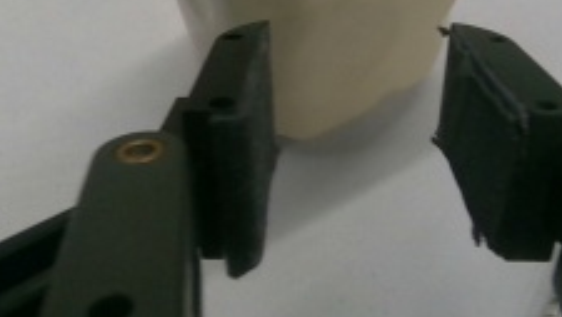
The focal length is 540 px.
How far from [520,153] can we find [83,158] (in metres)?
0.159

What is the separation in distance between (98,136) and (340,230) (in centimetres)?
9.5

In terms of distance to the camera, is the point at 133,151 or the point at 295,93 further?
the point at 295,93

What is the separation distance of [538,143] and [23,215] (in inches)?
6.58

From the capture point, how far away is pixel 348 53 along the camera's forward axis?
6.26 inches

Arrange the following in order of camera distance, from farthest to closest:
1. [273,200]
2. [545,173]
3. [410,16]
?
[273,200] > [410,16] > [545,173]

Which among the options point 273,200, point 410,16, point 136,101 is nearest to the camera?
point 410,16

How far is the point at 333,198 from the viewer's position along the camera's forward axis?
184mm

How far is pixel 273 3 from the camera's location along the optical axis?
0.131m

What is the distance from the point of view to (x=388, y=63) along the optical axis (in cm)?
17.6

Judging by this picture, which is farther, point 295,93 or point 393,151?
point 393,151

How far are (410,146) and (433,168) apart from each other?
1.2cm

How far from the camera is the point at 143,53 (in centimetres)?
22.3

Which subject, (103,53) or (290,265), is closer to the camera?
(290,265)

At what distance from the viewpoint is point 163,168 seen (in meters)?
0.077

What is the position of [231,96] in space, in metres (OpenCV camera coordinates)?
(-0.008, -0.010, 0.087)

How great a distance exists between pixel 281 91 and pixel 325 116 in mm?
26

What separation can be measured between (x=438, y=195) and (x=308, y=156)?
47 mm

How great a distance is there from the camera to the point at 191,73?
0.216 meters

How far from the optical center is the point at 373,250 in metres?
0.174

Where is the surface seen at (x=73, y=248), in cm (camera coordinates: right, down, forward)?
(-2.4, 1.0, 6.5)

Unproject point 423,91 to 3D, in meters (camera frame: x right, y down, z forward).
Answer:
(0.055, -0.026, 0.204)

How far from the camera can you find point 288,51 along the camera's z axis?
14.6 cm
